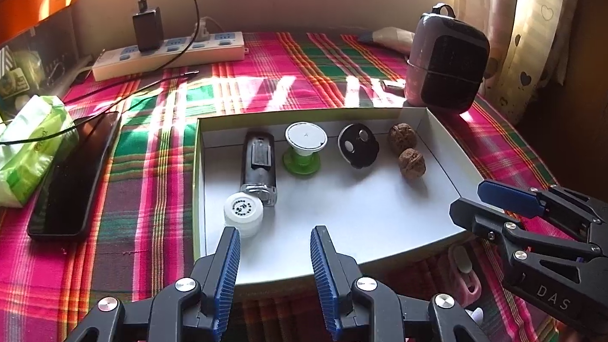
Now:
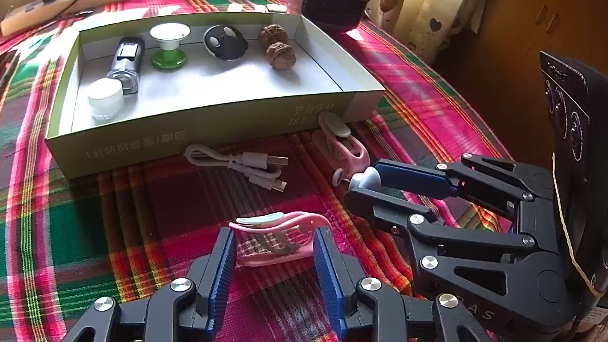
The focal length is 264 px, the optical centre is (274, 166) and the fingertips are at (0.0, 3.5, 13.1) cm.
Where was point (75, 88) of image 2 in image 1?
[202, 191]
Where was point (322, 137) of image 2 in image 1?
[446, 265]
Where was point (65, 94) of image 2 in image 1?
[198, 206]
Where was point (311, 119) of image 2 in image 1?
[442, 249]
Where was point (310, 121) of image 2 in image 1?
[441, 250]
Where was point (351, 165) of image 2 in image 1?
[465, 299]
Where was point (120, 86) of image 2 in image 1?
[261, 206]
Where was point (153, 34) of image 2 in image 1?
[288, 138]
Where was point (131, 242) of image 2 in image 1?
out of view
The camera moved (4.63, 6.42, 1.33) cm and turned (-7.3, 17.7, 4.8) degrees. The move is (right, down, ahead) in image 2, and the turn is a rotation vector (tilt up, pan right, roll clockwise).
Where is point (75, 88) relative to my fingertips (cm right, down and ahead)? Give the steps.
In image 1: (202, 191)
Lens distortion: too large to triangulate
Depth: about 15.9 cm
Right of the camera: about -15.9 cm
Down from the camera: about -6.2 cm
From the fingertips = (right, down, depth) - fingertips = (-15.9, -6.2, 15.9) - (0.0, 3.5, 13.1) = (-15.9, -9.7, 2.8) cm
Would closing now pinch that exact spot? no
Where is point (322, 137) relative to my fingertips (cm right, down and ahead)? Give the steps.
In image 1: (446, 265)
Lens distortion: too large to triangulate
Depth: about 18.6 cm
Right of the camera = (x - centre x) * depth / focal length = (322 - 274) * 18.6 / 264 = 3.4 cm
Down from the camera = (y - centre y) * depth / focal length = (137 - 166) * 18.6 / 264 = -2.0 cm
From the fingertips = (right, down, depth) - fingertips = (3.4, -2.0, 18.6) - (0.0, 3.5, 13.1) = (3.4, -5.5, 5.5) cm
Would closing now pinch that exact spot? no
